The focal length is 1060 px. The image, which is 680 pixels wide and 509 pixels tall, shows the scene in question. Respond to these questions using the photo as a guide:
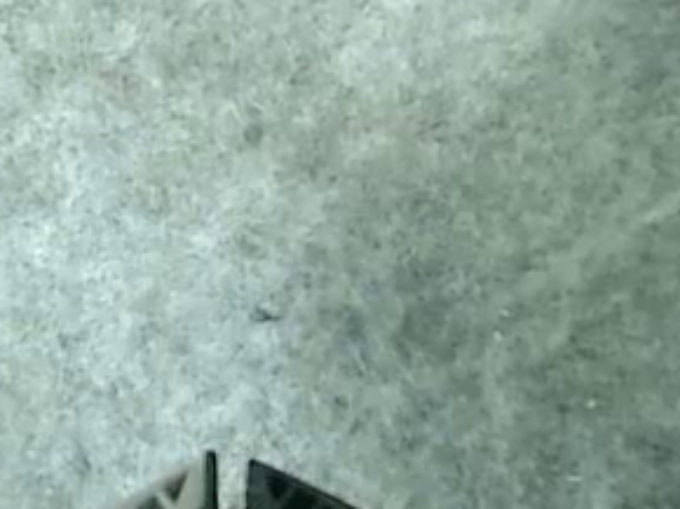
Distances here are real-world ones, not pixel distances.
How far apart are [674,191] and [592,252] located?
0.01m

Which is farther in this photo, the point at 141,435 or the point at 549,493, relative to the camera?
the point at 141,435

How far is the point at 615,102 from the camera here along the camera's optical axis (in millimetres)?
152

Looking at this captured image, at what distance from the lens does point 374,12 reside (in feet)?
0.55

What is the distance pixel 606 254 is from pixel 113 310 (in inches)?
3.17

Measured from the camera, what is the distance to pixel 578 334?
14.9cm

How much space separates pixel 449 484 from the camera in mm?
153

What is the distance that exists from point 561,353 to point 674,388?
0.052 ft

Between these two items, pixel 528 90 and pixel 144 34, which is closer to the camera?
pixel 528 90

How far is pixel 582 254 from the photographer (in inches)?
5.92

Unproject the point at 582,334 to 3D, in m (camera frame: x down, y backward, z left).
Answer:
(0.011, -0.149, -0.034)

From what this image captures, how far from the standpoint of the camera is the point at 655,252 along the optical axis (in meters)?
0.15

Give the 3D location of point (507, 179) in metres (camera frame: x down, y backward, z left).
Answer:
(-0.011, -0.156, -0.024)

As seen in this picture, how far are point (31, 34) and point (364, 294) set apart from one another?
0.257 feet

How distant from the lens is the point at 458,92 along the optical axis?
0.526 feet

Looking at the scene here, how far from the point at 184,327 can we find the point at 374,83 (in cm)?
4.9

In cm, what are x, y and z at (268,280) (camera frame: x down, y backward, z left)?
(0.4, -16.7, 1.1)

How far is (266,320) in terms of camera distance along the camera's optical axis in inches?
6.56

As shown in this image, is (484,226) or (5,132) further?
(5,132)

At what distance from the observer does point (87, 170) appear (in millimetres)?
182
